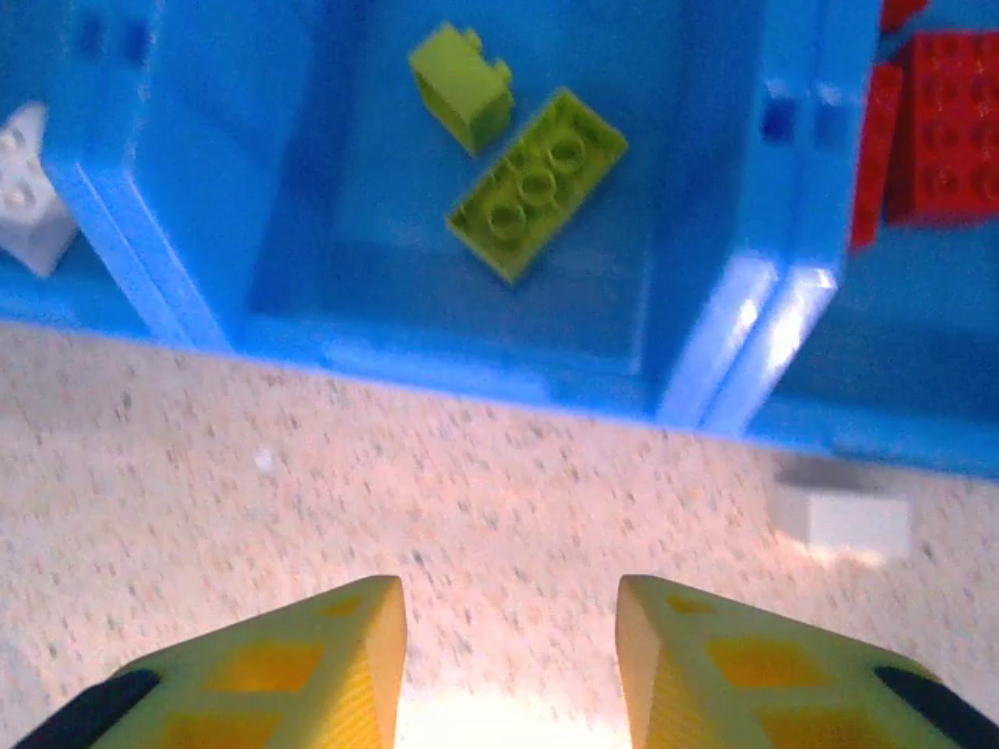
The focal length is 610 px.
**If a perception system reported the white brick @ (x=30, y=188)'s side relative to the gripper in the camera view without error, which side would it report, right or left?**
left

**If you cut out the white brick @ (x=30, y=188) and the small block @ (x=462, y=85) and pasted them in a row reversing their left-to-right order, which would be leftmost, the white brick @ (x=30, y=188) or the small block @ (x=462, y=85)?**
the small block

